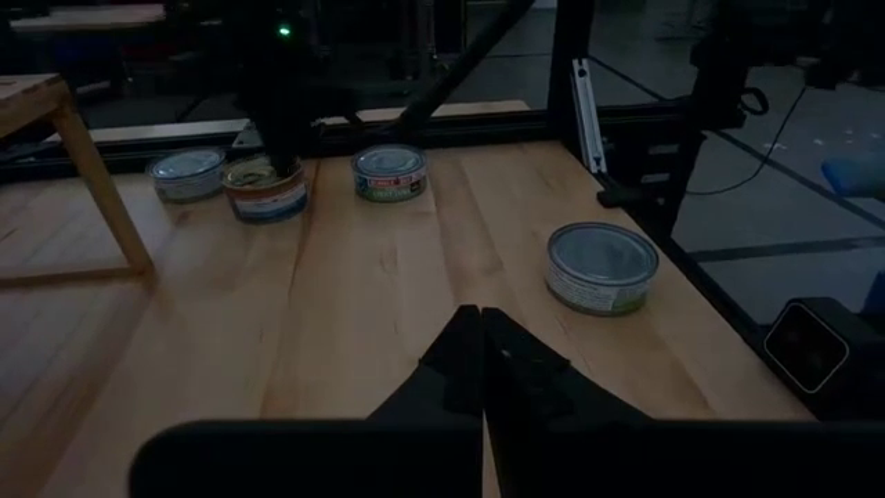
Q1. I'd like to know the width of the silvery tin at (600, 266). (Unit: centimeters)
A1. Approximately 8 centimeters

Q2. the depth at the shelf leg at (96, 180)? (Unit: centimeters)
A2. Approximately 34 centimeters

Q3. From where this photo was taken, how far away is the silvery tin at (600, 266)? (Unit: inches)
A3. Approximately 14 inches

